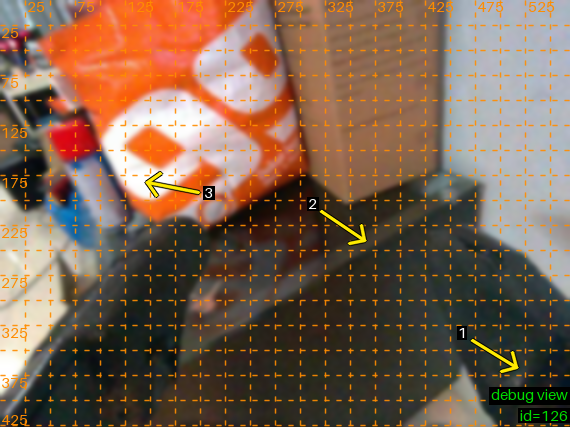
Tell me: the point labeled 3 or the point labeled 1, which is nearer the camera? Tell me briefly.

Should be the point labeled 1.

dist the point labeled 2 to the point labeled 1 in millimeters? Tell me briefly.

Around 435 mm, point to point.

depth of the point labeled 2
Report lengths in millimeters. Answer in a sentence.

I'd say 497 mm.

